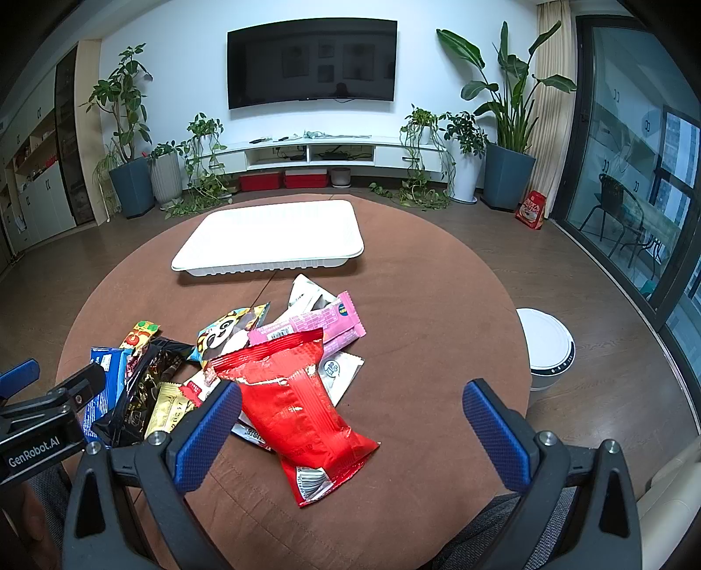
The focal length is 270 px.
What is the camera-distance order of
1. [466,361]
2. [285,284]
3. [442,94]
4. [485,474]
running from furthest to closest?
[442,94] → [285,284] → [466,361] → [485,474]

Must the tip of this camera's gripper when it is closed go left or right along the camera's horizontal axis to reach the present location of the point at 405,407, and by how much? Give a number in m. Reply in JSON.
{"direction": "right", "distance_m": 0.042}

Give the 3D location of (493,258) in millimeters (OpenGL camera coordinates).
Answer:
(799, 262, -1359)

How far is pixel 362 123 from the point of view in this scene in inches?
72.14

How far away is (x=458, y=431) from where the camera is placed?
0.606ft

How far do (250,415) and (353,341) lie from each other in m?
0.14

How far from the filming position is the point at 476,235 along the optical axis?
1.56 meters

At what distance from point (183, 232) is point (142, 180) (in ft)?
6.82

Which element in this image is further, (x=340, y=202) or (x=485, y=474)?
(x=340, y=202)

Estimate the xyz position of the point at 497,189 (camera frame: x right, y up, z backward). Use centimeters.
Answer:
(117.4, 92.6, -178.9)

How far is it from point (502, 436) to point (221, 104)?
250.5cm

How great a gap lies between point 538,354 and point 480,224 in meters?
1.50

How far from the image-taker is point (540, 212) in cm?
162.4

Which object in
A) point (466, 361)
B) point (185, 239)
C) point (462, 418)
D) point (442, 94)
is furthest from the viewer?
point (442, 94)

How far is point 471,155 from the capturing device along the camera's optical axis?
1.71 m

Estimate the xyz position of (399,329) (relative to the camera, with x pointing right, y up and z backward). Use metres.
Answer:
(0.048, -0.026, -0.269)

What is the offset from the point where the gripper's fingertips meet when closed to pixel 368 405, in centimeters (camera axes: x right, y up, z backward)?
(1.2, -4.5, -7.6)

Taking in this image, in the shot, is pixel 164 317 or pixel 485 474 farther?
pixel 164 317

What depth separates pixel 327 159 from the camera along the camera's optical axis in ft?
6.17

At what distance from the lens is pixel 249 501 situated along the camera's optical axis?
5.44 inches

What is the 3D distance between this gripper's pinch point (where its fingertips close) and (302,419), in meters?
0.04

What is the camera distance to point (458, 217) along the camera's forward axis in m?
1.74

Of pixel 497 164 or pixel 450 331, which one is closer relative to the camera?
pixel 450 331

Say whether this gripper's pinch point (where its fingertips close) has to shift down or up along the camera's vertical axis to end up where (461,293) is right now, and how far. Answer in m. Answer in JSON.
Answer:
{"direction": "up", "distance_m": 0.049}

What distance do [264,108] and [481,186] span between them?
1963 millimetres

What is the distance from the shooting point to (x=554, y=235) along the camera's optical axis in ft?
5.68

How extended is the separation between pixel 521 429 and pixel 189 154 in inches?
94.51
